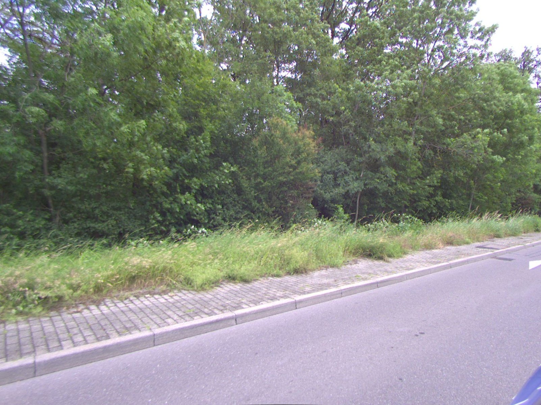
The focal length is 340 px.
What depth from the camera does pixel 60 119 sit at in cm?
938

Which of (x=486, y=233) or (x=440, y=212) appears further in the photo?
(x=440, y=212)

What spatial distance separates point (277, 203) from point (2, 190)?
8.19m

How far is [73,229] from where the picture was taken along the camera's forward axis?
947cm

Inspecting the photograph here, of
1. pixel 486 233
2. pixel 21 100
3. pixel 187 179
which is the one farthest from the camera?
pixel 486 233

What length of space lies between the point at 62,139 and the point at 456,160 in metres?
20.0

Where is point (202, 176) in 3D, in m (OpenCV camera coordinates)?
(-2.31, -0.86, 11.55)

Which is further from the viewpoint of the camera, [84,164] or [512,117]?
[512,117]

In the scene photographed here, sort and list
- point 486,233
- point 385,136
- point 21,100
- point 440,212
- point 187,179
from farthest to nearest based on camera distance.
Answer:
point 440,212 > point 385,136 > point 486,233 > point 187,179 > point 21,100

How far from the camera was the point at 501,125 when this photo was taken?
2038 cm

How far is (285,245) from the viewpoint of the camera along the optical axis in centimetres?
707

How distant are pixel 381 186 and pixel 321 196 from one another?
2.92 metres

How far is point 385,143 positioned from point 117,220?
12148 millimetres

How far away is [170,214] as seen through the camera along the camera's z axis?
1088 centimetres

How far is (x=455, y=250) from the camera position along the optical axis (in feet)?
31.8

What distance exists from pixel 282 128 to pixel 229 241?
6.14 metres

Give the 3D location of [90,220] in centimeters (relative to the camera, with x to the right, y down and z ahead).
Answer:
(-513, 49, 977)

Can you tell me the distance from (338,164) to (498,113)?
37.4ft

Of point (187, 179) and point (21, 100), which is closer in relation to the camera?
point (21, 100)

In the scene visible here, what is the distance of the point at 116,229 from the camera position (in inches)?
399

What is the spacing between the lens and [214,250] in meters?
6.37

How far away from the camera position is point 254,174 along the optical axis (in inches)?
536

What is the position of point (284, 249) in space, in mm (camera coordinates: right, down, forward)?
(299, 940, 6954)
